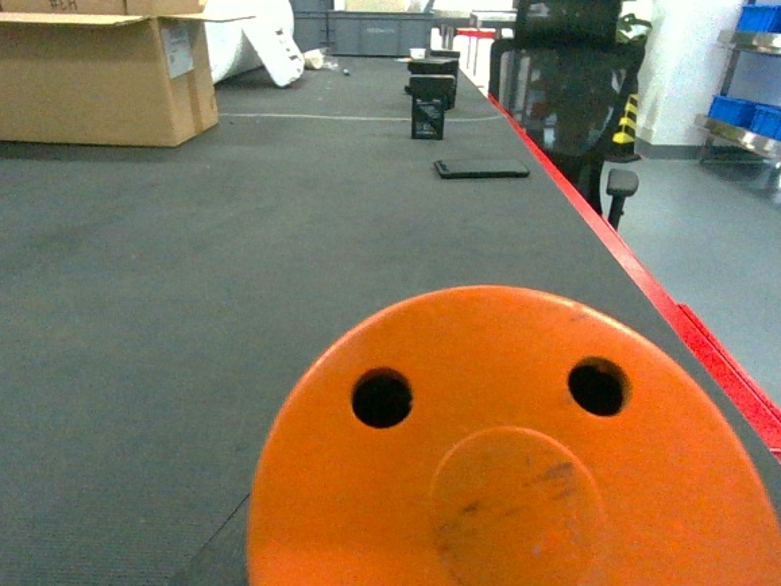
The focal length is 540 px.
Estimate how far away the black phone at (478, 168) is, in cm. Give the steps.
True size ≈ 17.1 cm
Edge pixels: (436, 169), (526, 167)
Apparent size = √((526 − 436)² + (169 − 167)²) = 90 px
Depth = focal length × true size / apparent size = 540 × 17.1 / 90 = 102.6 cm
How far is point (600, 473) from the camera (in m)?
0.078
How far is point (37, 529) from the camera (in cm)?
33.7
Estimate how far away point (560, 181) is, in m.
0.984
